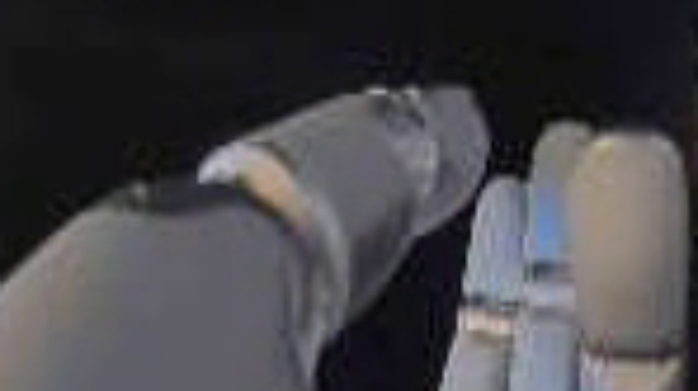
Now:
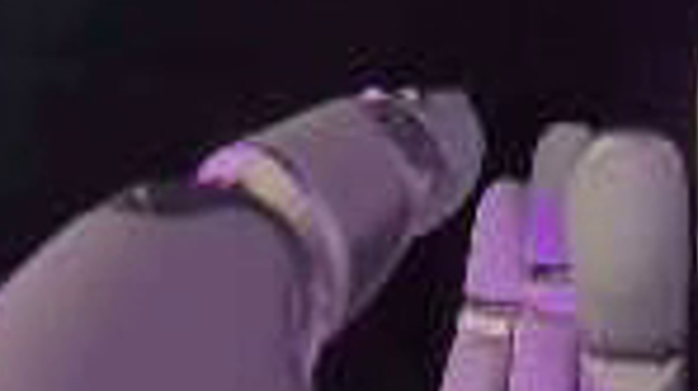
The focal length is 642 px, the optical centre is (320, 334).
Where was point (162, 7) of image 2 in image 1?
out of view
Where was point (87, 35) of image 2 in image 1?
out of view
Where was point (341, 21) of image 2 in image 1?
out of view
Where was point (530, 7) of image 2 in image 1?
out of view
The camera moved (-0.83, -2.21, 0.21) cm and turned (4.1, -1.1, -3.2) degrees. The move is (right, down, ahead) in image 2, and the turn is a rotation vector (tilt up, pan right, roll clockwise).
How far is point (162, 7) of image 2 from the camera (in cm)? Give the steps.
Same point in image 1: out of view, so can't triangulate
Estimated depth ≈ 95.0 cm
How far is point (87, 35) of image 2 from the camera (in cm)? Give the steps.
Same point in image 1: out of view, so can't triangulate
Estimated depth ≈ 102.0 cm
